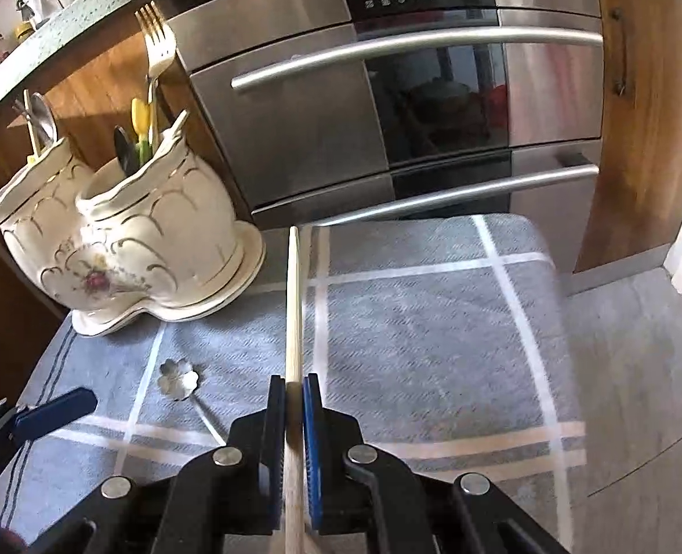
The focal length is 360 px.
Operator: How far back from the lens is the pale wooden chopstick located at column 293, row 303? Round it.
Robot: 6 in
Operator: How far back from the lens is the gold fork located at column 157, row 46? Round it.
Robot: 8 in
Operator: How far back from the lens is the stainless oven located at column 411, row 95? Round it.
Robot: 16 in
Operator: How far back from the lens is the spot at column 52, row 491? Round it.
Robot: 6 in
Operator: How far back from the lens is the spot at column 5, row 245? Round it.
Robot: 17 in
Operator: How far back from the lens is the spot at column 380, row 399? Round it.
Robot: 7 in
